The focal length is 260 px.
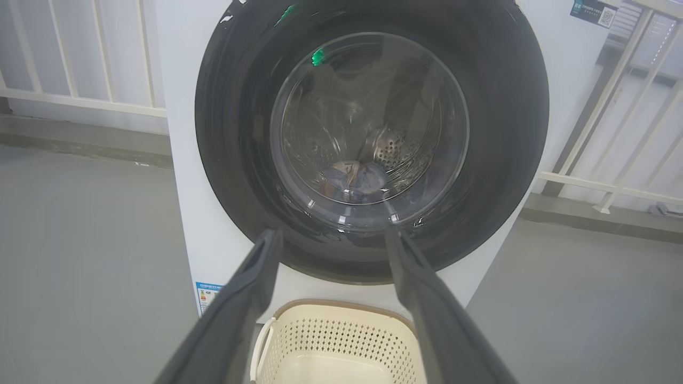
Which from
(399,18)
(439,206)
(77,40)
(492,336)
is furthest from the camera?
(77,40)

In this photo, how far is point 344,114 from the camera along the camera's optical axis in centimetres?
42.2

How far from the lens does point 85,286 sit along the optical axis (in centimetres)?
61.6

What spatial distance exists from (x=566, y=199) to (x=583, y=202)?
0.386ft

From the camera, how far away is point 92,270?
662 millimetres

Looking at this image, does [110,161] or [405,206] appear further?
[110,161]

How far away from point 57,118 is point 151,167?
1.719ft

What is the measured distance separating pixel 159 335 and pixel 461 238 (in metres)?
0.643

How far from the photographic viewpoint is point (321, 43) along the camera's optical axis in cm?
33.1

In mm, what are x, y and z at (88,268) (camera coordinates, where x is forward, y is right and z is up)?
(662, -671, -217)

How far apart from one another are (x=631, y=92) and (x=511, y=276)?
3.546ft

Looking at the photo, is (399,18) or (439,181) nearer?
(399,18)

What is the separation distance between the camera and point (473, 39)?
0.989 ft

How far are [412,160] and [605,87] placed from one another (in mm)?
1294

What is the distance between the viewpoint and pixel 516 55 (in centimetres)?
30.0

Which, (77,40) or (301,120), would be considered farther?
(77,40)

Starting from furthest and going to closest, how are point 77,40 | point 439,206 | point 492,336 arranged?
point 77,40 → point 492,336 → point 439,206

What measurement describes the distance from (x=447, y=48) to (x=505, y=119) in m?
0.122

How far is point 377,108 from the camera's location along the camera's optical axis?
1.349 ft

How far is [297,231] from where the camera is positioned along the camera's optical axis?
43.1 cm

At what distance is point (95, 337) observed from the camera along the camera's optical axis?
516mm

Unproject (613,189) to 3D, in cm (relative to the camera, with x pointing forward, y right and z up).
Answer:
(135.0, 146.9, -1.2)

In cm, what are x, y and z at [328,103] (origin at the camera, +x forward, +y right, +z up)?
(40.8, -2.0, 12.9)
